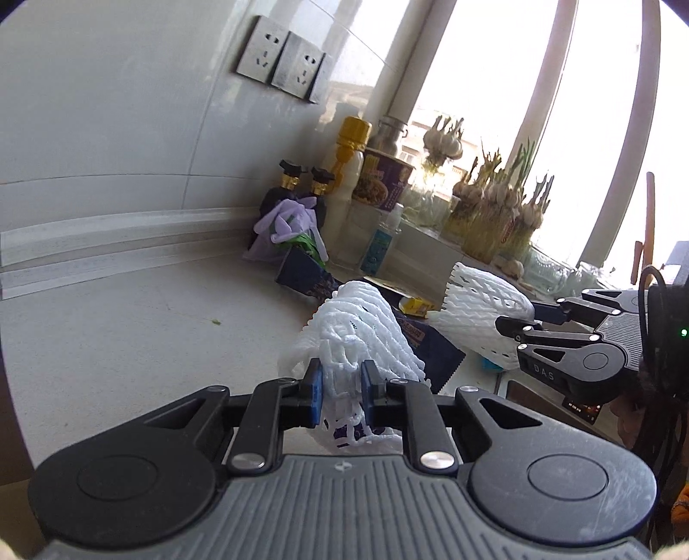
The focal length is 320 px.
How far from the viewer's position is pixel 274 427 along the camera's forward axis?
0.070m

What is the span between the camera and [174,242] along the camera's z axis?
361 mm

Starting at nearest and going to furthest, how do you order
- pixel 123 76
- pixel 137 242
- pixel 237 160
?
1. pixel 123 76
2. pixel 137 242
3. pixel 237 160

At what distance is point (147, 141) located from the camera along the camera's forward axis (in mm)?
269

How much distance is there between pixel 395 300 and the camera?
36.2cm

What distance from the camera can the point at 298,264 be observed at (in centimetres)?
38.6

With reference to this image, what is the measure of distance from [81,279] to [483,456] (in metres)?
0.371

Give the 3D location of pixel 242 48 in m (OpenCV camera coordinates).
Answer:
(-0.120, -0.298, 0.288)

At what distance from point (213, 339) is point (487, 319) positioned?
0.811ft

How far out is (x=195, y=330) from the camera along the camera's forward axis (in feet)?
0.906

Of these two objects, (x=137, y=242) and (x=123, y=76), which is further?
(x=137, y=242)

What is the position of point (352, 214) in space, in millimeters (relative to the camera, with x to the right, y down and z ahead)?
(21, -146, 567)

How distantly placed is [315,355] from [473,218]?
1.626ft

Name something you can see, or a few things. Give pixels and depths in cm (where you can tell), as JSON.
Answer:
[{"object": "white foam net", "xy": [362, 328]}, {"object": "pale table", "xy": [129, 328], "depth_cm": 24.0}, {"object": "yellow scrap", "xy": [414, 307], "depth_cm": 36.7}, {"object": "gold-capped bottle", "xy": [349, 172], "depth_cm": 48.6}]

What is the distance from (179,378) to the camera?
0.220m

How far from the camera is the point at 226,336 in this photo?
0.286 meters

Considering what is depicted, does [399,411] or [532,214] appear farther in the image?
[532,214]

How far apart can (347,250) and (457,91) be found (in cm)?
43.7
